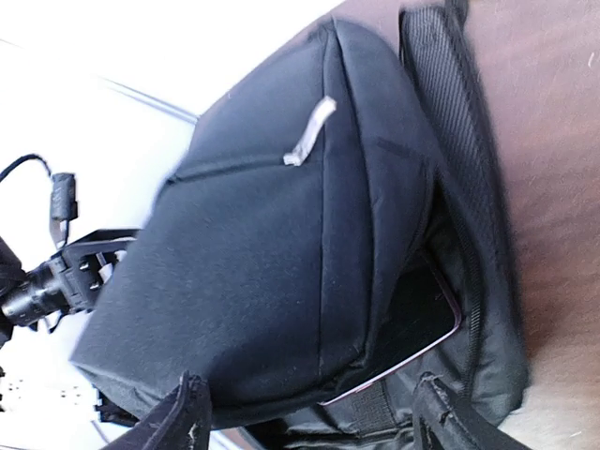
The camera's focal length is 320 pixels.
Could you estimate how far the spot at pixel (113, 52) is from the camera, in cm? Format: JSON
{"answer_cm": 63.2}
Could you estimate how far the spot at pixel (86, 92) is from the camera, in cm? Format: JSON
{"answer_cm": 68.8}
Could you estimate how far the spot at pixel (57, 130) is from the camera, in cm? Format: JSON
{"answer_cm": 62.8}
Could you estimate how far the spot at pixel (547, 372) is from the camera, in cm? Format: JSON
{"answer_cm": 14.6}
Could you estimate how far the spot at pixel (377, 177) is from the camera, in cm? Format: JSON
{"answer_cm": 16.0}
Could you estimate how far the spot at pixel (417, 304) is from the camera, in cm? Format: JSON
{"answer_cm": 20.7}
